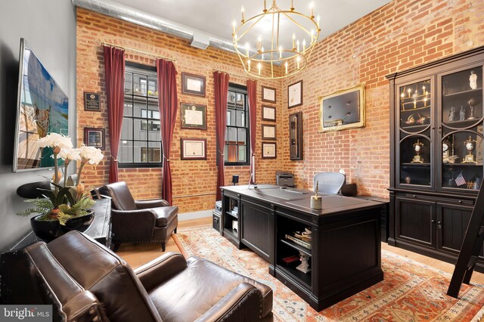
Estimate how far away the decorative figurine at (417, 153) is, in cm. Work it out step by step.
Endpoints: (418, 139), (417, 163)
Actual size ~ 32.9 cm
Apparent size = sqrt((418 - 417)**2 + (163 - 139)**2) = 24 px
Focal length ~ 220 px
Depth = focal length * actual size / apparent size = 220 * 32.9 / 24 = 301.6 cm
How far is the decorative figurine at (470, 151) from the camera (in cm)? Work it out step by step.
Endpoints: (469, 135), (469, 163)
Actual size ~ 32.8 cm
Apparent size = 163 - 135 = 28 px
Depth = focal length * actual size / apparent size = 220 * 32.8 / 28 = 257.7 cm
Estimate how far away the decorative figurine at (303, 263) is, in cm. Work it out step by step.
Endpoints: (303, 252), (303, 272)
Actual size ~ 20.5 cm
Apparent size = 272 - 252 = 20 px
Depth = focal length * actual size / apparent size = 220 * 20.5 / 20 = 225.5 cm
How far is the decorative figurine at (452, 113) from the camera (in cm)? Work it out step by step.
Endpoints: (452, 106), (451, 121)
Actual size ~ 19.7 cm
Apparent size = sqrt((452 - 451)**2 + (121 - 106)**2) = 15 px
Depth = focal length * actual size / apparent size = 220 * 19.7 / 15 = 288.9 cm
